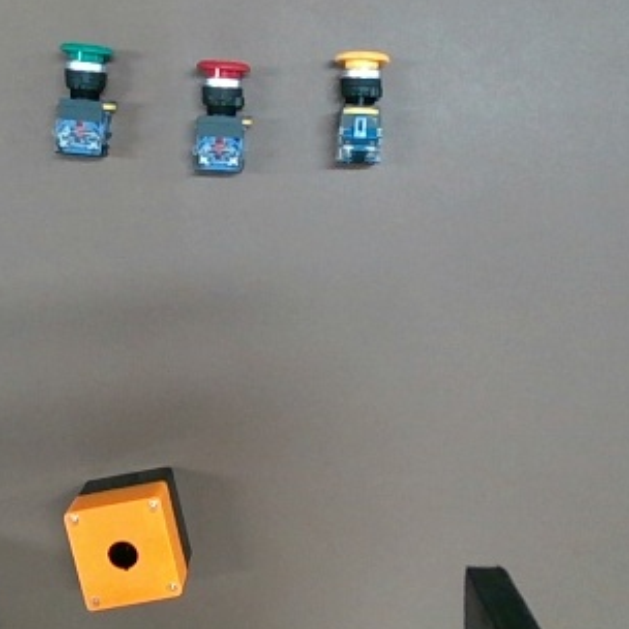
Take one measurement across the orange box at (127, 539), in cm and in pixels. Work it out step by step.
Real span ≈ 9.7 cm
Endpoints: (115, 476), (140, 602)
Span in the image = √((140 - 115)² + (602 - 476)²) = 128 px
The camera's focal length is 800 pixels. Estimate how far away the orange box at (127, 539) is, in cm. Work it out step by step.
Depth = focal length × real span / span in the image = 800 × 9.7 / 128 = 60.6 cm
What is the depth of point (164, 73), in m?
0.588
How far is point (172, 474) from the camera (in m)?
0.638
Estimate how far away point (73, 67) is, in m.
0.560
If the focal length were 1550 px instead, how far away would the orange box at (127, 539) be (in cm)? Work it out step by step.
Depth = focal length × real span / span in the image = 1550 × 9.7 / 128 = 117.5 cm
